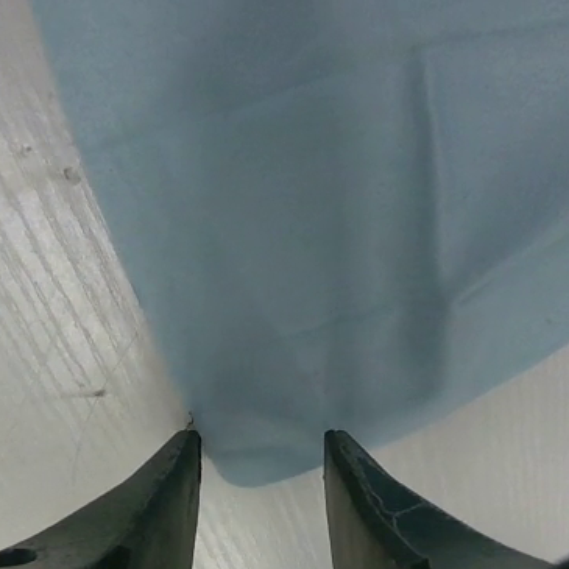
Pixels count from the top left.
Prompt: Is the light blue cloth at column 371, row 200 less than 1 inch from where the fingers end? Reply YES or NO.
Response: NO.

